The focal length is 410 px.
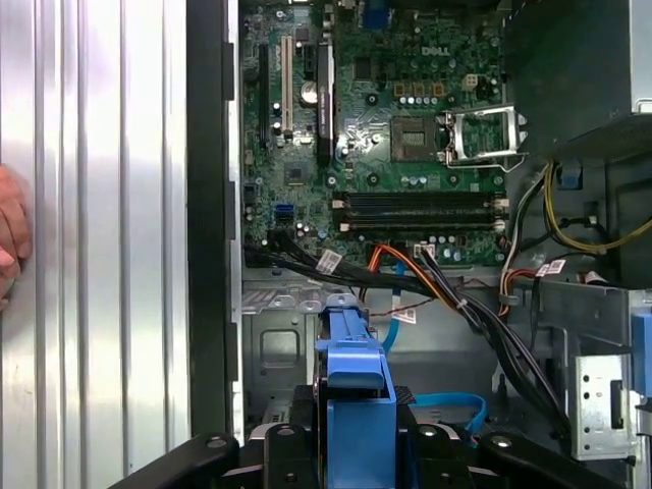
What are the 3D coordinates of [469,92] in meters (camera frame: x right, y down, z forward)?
(0.137, -0.148, 0.379)

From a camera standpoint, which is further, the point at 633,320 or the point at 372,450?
the point at 633,320

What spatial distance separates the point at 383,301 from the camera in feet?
1.118

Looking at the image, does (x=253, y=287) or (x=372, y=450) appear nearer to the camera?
(x=372, y=450)

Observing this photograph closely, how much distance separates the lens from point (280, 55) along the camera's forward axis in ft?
1.213

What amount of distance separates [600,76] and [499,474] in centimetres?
27.2

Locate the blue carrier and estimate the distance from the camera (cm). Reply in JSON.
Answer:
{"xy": [357, 393], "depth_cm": 12.9}

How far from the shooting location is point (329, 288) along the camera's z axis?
0.324 metres

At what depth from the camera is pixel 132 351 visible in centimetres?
38.2

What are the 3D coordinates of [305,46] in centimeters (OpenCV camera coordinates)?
(-1.7, -18.5, 36.8)

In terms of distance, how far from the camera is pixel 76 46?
15.14 inches

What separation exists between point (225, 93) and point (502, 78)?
286 millimetres

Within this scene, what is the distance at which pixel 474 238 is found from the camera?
37.8cm

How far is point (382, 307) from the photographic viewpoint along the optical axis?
0.341 metres

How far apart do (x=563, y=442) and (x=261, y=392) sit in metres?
0.247

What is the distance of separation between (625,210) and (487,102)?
0.162 meters

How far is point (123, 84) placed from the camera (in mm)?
386

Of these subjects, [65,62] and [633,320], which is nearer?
[633,320]
